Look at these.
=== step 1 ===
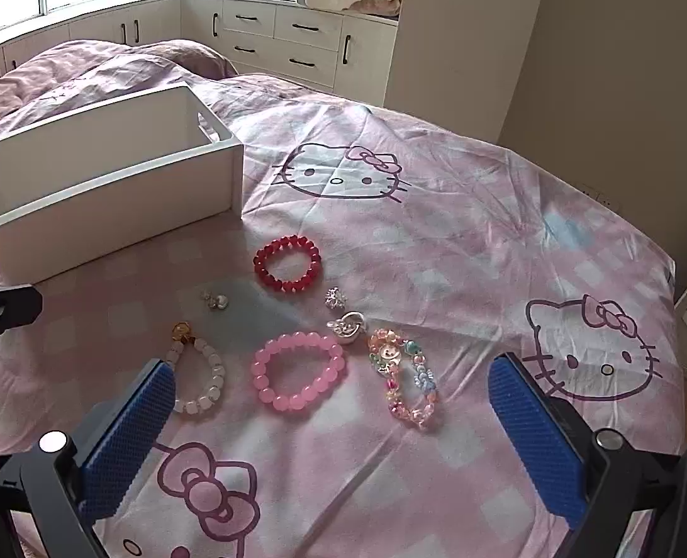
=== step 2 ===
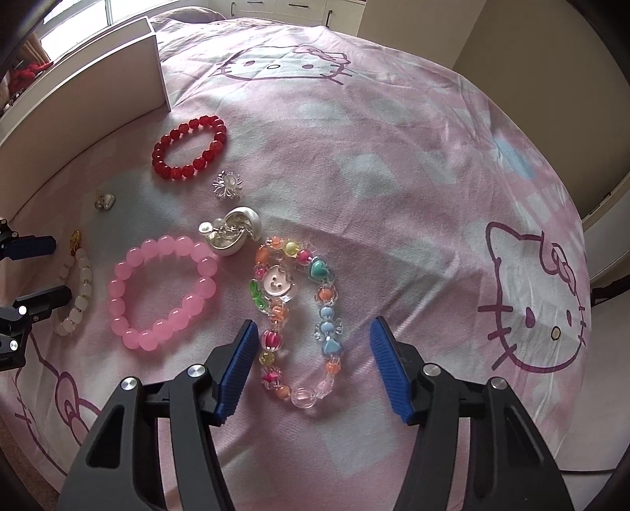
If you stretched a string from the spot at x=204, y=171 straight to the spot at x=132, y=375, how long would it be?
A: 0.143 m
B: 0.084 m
A
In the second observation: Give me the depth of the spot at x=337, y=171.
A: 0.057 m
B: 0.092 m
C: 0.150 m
C
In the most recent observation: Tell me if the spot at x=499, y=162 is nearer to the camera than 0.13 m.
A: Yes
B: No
B
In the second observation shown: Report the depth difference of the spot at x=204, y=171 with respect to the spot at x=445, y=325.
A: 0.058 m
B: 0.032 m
B
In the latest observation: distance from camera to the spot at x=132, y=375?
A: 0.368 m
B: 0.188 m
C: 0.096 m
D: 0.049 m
C
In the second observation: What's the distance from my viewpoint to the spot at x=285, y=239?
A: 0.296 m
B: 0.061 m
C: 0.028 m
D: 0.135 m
D
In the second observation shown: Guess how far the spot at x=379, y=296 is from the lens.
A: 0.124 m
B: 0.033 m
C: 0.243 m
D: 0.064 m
A
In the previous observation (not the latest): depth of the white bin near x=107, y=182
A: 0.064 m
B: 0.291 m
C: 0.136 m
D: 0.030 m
B
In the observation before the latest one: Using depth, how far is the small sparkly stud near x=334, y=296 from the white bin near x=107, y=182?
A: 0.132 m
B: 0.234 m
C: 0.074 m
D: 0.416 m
B
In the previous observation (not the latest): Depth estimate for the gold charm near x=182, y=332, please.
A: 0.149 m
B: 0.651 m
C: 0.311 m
C
